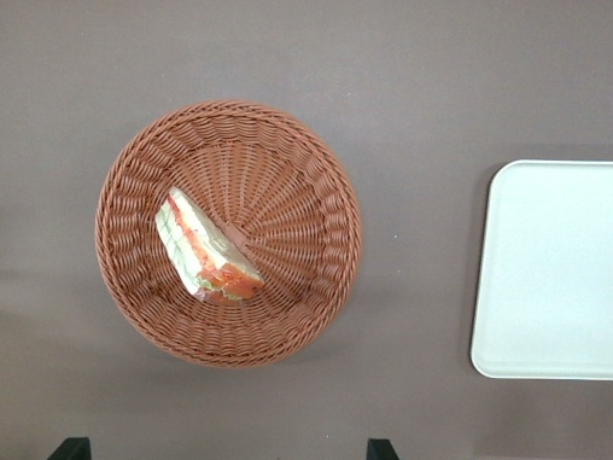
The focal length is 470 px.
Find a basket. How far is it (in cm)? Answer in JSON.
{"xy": [268, 181], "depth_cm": 54.2}
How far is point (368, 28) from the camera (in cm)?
51.3
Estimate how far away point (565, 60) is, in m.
0.514
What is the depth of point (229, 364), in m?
0.542
